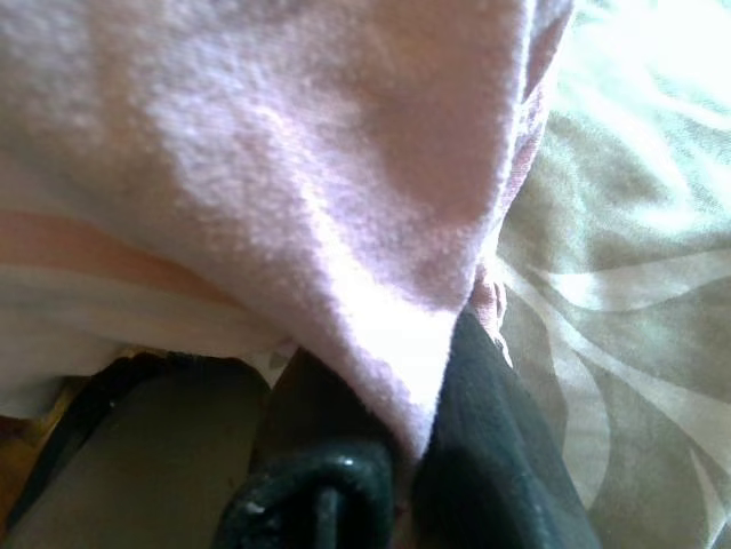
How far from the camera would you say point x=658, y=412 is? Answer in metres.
0.125 metres
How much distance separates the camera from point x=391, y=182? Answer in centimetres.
6.1 centimetres
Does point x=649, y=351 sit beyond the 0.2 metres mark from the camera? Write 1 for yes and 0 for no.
0
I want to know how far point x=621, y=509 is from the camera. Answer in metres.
0.118 metres
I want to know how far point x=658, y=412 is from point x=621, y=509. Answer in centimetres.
2.8 centimetres
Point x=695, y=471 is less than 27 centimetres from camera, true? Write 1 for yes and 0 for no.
1
